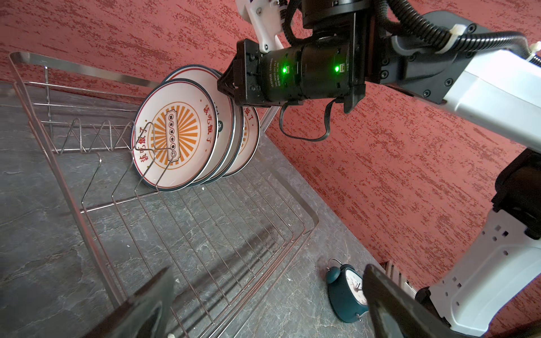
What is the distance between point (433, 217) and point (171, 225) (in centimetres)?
73.8

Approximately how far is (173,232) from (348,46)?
1.092 ft

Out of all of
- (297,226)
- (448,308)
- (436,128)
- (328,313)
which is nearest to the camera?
(448,308)

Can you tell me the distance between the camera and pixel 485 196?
528mm

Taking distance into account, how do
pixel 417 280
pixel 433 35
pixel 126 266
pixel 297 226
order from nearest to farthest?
pixel 433 35
pixel 126 266
pixel 297 226
pixel 417 280

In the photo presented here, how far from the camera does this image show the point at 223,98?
1.019 ft

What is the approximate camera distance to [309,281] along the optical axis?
1.314 feet

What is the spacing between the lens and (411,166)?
620mm

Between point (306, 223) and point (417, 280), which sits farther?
point (417, 280)

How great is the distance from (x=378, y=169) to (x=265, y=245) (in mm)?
507

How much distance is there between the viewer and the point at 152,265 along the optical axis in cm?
25.9

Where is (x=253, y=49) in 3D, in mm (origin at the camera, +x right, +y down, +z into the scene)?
(-17, -129, 221)

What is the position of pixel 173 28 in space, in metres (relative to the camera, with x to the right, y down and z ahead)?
(-0.225, -0.307, 0.447)

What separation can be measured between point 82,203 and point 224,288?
0.230 m

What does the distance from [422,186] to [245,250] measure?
597 mm

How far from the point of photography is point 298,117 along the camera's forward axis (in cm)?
84.6

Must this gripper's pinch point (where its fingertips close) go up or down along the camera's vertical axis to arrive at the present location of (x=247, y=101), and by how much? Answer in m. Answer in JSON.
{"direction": "up", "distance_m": 0.124}

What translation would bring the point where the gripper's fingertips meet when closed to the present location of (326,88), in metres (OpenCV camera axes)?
(0.061, -0.127, 0.102)

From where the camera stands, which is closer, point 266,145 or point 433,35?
point 433,35

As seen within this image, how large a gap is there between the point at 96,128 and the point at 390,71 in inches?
19.04

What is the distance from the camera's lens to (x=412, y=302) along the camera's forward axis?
6.9 centimetres

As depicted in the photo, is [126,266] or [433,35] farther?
[126,266]

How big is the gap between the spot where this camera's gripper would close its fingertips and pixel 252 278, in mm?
241

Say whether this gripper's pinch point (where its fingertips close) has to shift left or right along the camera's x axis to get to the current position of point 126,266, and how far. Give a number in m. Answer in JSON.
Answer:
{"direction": "left", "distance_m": 0.180}

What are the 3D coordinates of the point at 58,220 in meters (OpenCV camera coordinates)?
(-0.261, 0.062, 0.236)

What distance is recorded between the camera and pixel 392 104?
0.641m

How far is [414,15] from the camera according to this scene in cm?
15.3
